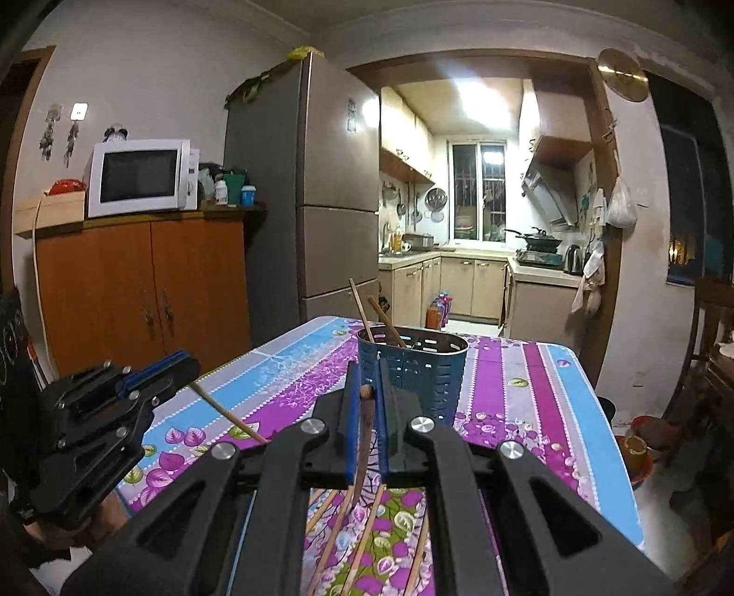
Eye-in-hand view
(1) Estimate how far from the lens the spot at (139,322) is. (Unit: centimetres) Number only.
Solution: 69.4
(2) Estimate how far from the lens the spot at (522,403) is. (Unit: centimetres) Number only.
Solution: 42.7
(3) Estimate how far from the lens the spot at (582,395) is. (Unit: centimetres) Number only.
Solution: 41.8
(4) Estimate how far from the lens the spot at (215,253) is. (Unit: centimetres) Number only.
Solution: 95.4
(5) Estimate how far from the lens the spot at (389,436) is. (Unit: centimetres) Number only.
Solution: 7.7
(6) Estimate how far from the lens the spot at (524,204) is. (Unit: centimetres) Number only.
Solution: 300.4
